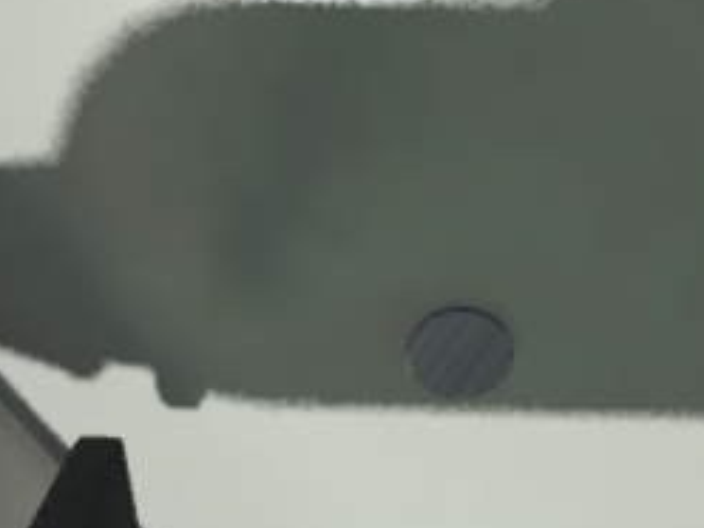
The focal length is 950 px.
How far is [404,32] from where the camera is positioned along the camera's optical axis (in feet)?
0.45

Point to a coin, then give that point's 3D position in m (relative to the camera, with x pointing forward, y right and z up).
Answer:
(461, 353), at (0.161, 0.019, -0.015)

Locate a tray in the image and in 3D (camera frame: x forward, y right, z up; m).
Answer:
(376,123), at (0.144, 0.004, 0.021)

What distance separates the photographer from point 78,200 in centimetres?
15.4

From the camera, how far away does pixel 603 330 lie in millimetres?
159

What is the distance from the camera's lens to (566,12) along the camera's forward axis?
13.4cm

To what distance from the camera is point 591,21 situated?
13.4 centimetres

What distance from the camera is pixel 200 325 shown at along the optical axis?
0.16 m

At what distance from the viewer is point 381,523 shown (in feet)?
0.61

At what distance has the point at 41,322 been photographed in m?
0.17
